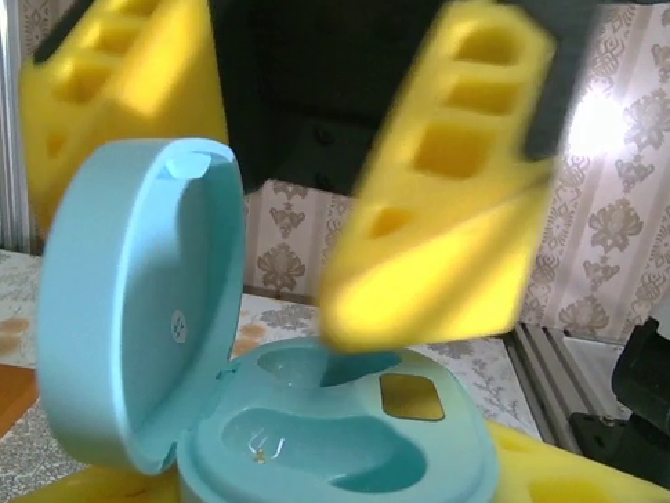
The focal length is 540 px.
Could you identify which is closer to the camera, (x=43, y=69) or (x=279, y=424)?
(x=279, y=424)

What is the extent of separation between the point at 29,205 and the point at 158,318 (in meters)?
0.81

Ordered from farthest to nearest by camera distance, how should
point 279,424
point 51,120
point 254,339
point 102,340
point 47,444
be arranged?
point 254,339
point 47,444
point 51,120
point 279,424
point 102,340

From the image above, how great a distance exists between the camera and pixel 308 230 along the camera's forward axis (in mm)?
735

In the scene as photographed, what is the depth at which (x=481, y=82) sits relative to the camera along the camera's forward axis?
0.08 m

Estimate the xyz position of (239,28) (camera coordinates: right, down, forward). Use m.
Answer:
(-0.023, -0.053, 0.128)

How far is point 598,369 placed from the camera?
25.60 inches

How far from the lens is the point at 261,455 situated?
67 millimetres

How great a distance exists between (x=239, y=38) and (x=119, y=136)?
49 mm

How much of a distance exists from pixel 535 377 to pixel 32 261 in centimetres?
64.8

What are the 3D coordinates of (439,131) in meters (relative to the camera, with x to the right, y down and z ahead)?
(0.016, -0.018, 0.081)

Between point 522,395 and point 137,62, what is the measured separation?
1.848ft

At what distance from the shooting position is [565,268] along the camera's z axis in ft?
2.35

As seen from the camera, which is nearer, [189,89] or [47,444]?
[189,89]

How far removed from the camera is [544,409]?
0.56m

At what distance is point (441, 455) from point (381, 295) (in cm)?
2.1

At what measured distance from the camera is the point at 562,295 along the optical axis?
0.73 meters

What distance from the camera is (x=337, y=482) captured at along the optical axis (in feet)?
0.21

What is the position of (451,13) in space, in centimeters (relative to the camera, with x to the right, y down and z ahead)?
(2.0, -4.1, 9.3)

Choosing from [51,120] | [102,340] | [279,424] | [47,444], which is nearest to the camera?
[102,340]

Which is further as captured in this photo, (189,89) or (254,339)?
(254,339)

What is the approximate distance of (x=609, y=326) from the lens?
738 mm
